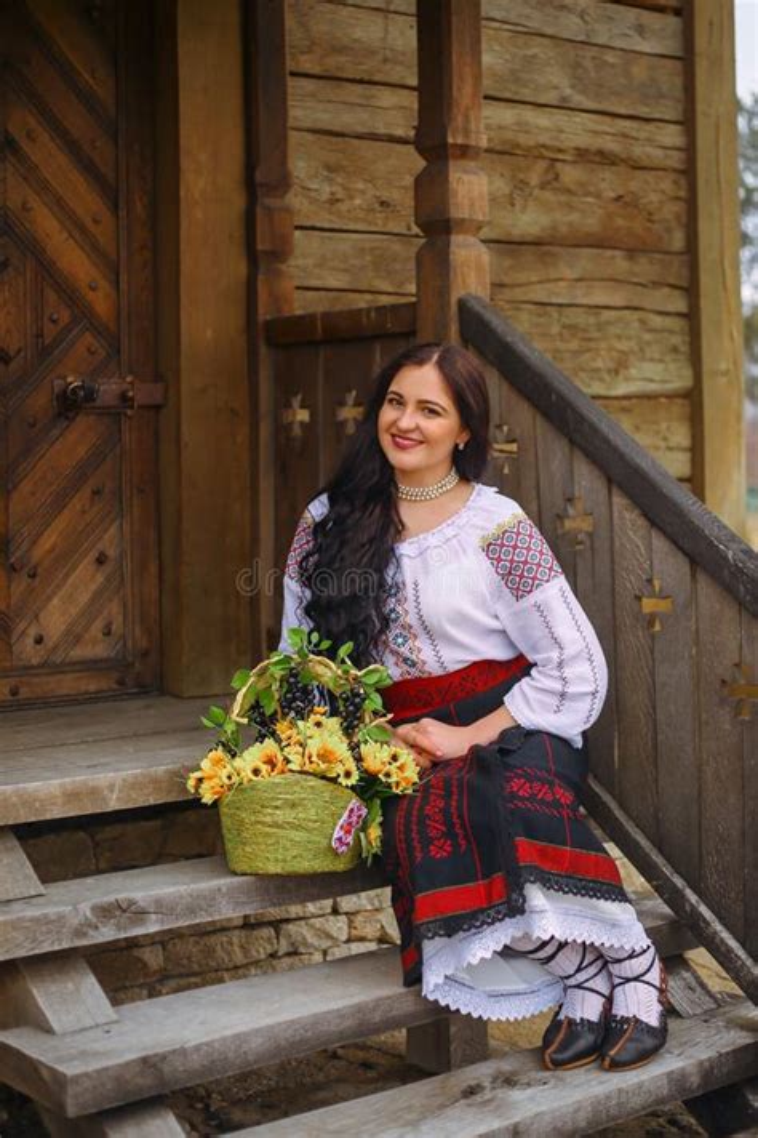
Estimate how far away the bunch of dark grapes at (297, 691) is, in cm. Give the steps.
Endpoints: (297, 671), (297, 719)
Physical size ≈ 9.7 cm
Size in pixels = 719 − 671 = 48 px
Focal length ≈ 1660 px
Depth = focal length × physical size / size in pixels = 1660 × 9.7 / 48 = 335.5 cm
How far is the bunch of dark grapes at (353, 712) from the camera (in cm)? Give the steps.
Endpoints: (354, 688), (348, 735)
Physical size ≈ 9.5 cm
Size in pixels = √((354 − 348)² + (735 − 688)²) = 47 px
Depth = focal length × physical size / size in pixels = 1660 × 9.5 / 47 = 335.5 cm
